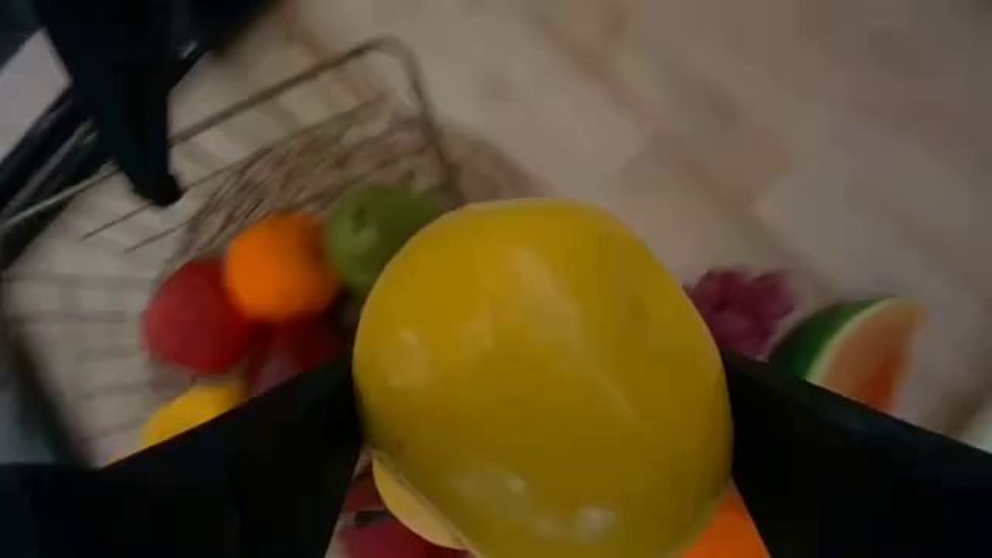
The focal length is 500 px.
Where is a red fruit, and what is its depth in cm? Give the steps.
Location: (197, 334)
Opposite edges: (167, 280), (222, 371)
Apparent size = sqrt((222 - 167)**2 + (371 - 280)**2) = 106 px
Physical size ~ 7.0 cm
Depth = focal length * physical size / apparent size = 500 * 7.0 / 106 = 33.0 cm
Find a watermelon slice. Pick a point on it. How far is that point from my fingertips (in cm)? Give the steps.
Where the fingertips would meet: pixel (545, 371), depth ~ 11.0 cm
Watermelon slice: pixel (845, 349), depth ~ 27.5 cm
Ahead = object depth - fingertip depth = 27.5 - 11.0 = 16.5 cm
Right of the fingertips ~ 18.1 cm
Down from the fingertips ~ 1.7 cm
Straight-line distance = sqrt(ahead**2 + right**2 + down**2) = sqrt(16.5**2 + 18.1**2 + 1.7**2) = 24.6 cm
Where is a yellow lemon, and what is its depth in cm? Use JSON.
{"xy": [543, 385], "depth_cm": 7.5}
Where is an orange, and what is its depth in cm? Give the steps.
Location: (281, 281)
Opposite edges: (263, 218), (292, 318)
Apparent size = sqrt((292 - 263)**2 + (318 - 218)**2) = 104 px
Physical size ~ 6.8 cm
Depth = focal length * physical size / apparent size = 500 * 6.8 / 104 = 32.7 cm
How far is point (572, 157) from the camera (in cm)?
36.0
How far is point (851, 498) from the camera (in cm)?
6.7
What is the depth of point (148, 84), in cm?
11.8
